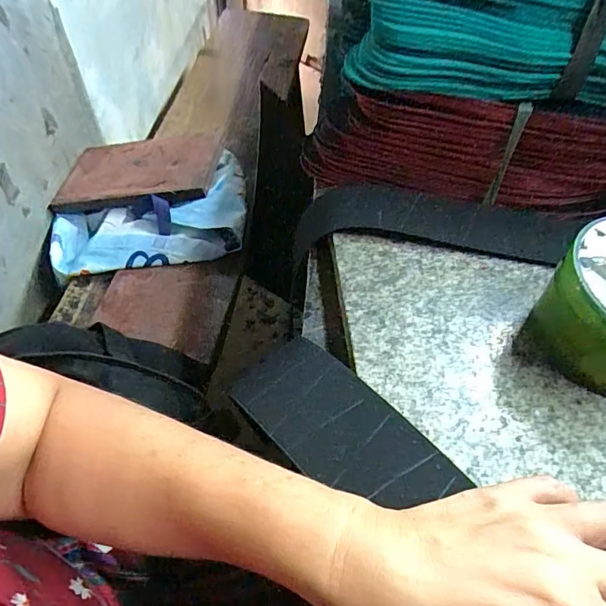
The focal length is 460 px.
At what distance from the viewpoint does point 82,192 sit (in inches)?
34.86

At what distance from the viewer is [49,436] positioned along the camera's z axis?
0.25 meters

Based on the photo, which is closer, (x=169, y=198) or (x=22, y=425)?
(x=22, y=425)

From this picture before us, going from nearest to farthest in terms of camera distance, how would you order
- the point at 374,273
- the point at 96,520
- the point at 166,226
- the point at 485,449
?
the point at 96,520 < the point at 485,449 < the point at 374,273 < the point at 166,226

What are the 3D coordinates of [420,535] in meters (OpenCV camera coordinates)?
(0.050, 0.099, 0.182)

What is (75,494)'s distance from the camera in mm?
238

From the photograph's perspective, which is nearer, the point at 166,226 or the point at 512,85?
the point at 512,85

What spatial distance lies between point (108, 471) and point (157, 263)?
0.53 meters

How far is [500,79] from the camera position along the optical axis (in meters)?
0.37

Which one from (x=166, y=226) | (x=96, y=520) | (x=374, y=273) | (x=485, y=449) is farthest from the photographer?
(x=166, y=226)

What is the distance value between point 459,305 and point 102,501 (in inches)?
10.23

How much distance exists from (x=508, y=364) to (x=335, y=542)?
0.589ft

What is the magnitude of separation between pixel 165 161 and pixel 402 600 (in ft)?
2.81

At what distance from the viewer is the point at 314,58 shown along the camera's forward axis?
98.07 inches

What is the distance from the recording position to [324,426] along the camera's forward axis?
267mm

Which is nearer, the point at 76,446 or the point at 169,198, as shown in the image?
the point at 76,446

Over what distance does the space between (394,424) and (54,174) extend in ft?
2.77

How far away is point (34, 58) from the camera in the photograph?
2.778 ft

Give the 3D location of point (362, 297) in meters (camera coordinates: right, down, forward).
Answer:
(0.043, -0.001, 0.335)

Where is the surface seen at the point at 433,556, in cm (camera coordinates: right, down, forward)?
(5.3, 10.3, 17.3)

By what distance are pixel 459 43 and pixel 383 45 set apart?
56 millimetres

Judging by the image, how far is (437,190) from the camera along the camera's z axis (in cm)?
42.4

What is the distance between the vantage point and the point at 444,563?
17.0 centimetres
